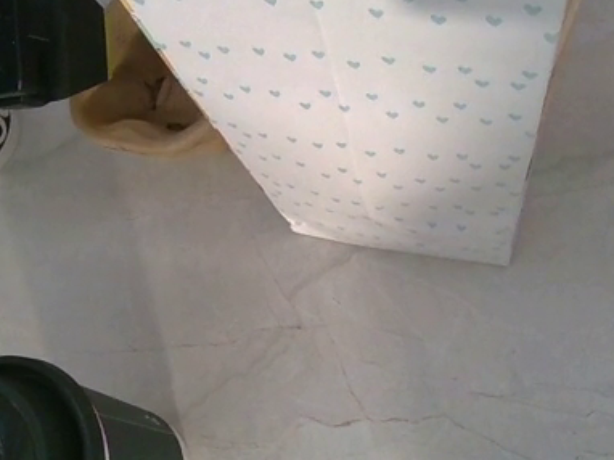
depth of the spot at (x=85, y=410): 22 cm
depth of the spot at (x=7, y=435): 21 cm
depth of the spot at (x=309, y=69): 18 cm
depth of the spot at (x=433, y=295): 31 cm
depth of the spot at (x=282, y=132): 22 cm
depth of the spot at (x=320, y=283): 33 cm
